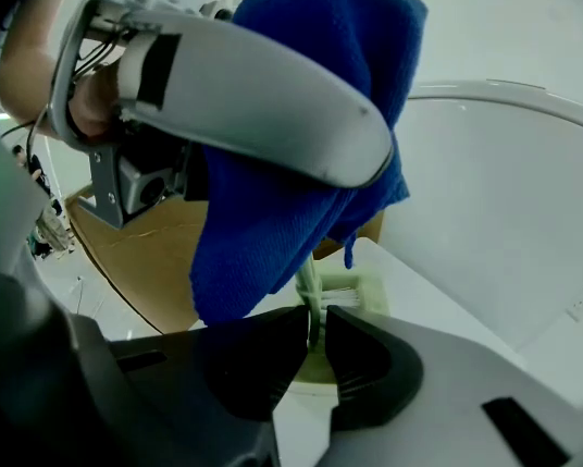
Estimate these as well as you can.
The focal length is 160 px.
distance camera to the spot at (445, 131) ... 142 mm
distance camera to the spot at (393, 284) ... 222 mm
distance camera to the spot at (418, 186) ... 216 mm
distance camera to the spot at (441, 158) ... 164 mm
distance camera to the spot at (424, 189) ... 206 mm
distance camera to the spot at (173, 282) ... 333 mm
